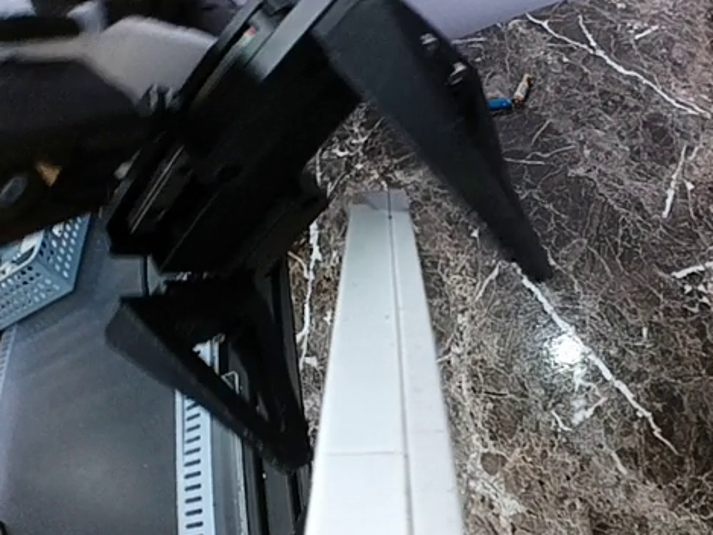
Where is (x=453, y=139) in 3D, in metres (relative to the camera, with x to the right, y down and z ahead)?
(0.021, -0.028, 0.110)

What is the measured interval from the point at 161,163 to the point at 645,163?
15.62 inches

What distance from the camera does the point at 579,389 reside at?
1.046ft

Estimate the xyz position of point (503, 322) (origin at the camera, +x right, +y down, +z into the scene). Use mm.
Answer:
(108, 41, 371)

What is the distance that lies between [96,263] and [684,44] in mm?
767

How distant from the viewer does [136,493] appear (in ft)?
1.341

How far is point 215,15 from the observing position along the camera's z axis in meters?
0.161

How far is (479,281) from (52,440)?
1.570 feet

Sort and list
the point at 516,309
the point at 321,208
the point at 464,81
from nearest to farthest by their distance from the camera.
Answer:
the point at 464,81, the point at 321,208, the point at 516,309

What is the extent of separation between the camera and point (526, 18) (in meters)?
0.581

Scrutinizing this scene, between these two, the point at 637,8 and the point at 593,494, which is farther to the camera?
the point at 637,8

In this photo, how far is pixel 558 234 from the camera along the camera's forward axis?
0.393 meters

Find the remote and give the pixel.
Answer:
(374,418)

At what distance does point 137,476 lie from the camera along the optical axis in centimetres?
41.9

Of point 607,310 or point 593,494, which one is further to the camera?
point 607,310

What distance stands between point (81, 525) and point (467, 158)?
19.53 inches

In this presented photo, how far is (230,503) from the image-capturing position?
36.9cm

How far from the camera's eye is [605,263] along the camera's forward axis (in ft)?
1.185
